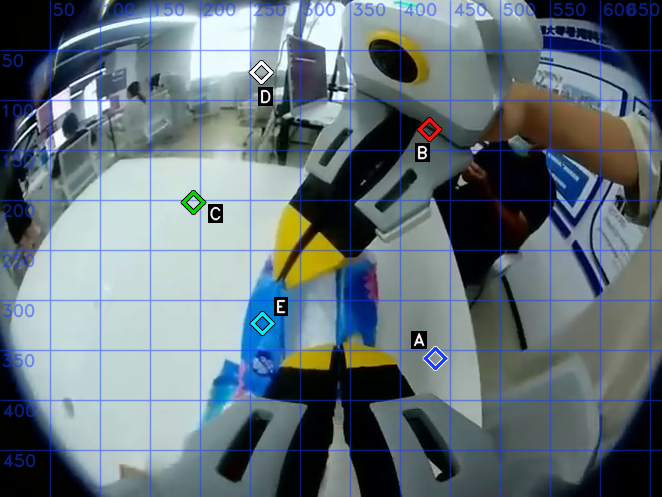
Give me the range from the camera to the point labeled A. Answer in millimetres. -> 243
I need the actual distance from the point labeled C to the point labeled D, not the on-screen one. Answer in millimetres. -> 4476
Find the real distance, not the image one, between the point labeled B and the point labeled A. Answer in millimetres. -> 269
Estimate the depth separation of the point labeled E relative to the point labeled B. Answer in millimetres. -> 25
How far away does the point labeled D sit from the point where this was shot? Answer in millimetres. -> 3106
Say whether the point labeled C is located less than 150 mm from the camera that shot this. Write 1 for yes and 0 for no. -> 0
